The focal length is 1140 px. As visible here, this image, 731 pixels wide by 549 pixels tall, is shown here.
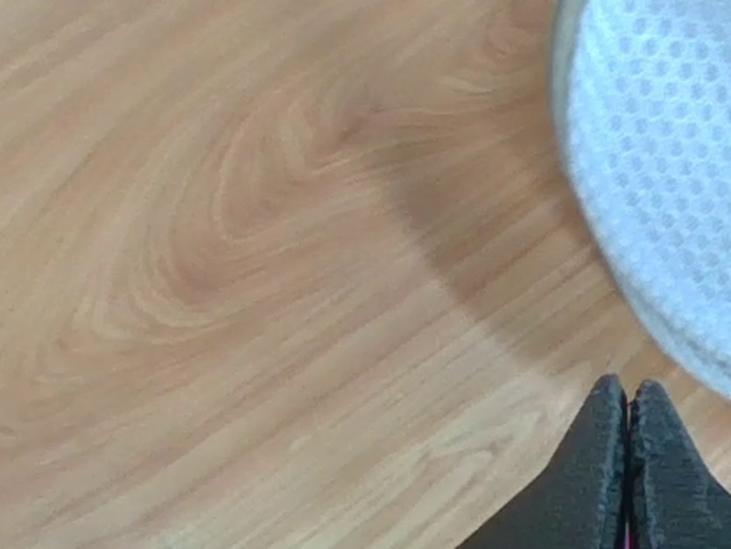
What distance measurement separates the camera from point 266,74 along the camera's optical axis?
32.0 centimetres

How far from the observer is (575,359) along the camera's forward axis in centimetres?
30.9

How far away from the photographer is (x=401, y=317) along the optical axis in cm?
31.0

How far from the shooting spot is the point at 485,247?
0.314 meters

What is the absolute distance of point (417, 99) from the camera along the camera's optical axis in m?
0.321

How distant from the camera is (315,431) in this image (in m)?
0.304

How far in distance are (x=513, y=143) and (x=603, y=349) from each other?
63 mm

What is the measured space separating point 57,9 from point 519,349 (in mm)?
149

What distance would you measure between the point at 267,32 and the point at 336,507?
5.04 inches

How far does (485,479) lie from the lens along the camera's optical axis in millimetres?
303

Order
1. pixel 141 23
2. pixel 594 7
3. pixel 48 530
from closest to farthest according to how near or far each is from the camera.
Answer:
pixel 594 7
pixel 48 530
pixel 141 23

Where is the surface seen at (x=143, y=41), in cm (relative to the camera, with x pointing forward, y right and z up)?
(32.0, -5.6, 6.1)

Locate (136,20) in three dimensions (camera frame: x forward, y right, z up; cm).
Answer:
(32.1, -5.8, 6.7)

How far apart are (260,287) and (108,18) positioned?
82 millimetres

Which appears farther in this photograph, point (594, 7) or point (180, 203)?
point (180, 203)

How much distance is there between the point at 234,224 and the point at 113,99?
4.5 cm

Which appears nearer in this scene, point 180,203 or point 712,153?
point 712,153

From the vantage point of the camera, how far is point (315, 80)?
32.0cm

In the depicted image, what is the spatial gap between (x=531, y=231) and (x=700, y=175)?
0.276 feet

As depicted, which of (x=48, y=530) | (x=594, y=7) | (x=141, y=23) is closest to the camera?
(x=594, y=7)

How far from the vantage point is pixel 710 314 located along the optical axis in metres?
0.251

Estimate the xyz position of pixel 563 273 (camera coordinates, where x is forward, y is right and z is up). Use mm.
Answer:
(313, 55, 0)
